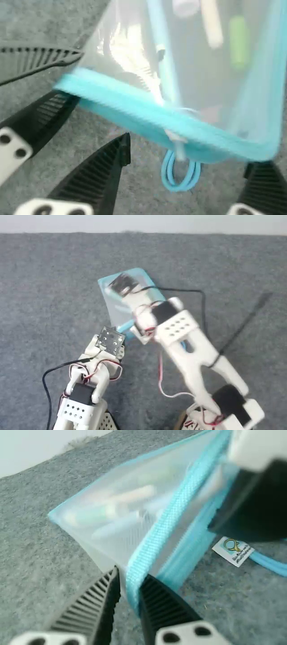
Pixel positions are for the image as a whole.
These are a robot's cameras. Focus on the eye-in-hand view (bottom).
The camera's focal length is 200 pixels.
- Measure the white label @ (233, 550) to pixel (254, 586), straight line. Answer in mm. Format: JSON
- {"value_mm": 36}
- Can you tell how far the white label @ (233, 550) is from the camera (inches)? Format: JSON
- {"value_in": 7.5}
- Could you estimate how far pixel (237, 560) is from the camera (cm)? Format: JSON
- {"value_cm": 18.8}
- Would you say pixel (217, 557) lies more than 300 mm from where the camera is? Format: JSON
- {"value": false}
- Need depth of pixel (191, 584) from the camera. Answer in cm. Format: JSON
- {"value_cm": 18.8}
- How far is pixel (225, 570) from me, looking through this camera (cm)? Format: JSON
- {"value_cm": 18.8}
